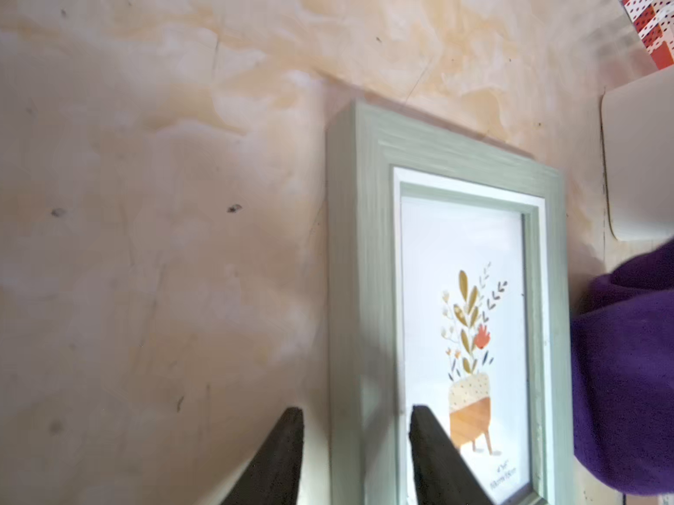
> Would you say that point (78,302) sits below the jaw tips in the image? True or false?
False.
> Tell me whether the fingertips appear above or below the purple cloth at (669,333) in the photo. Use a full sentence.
The fingertips appear below the purple cloth at (669,333) in the photo.
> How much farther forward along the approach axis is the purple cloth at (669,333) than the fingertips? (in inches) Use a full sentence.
The purple cloth lies ahead of the gripper tips, along the gripper axis, by 2.3 inches.
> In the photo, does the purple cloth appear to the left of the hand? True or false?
false
